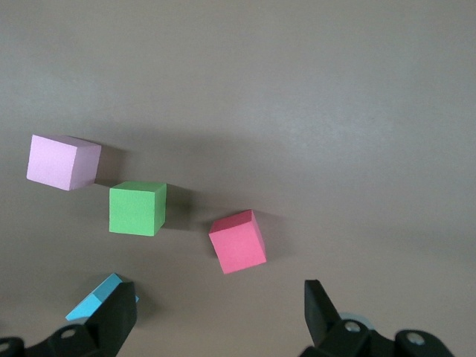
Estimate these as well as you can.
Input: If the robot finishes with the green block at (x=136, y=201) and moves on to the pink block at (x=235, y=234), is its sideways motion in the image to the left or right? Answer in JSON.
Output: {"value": "right"}
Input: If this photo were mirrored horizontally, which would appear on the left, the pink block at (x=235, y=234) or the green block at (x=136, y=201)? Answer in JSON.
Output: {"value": "the pink block"}
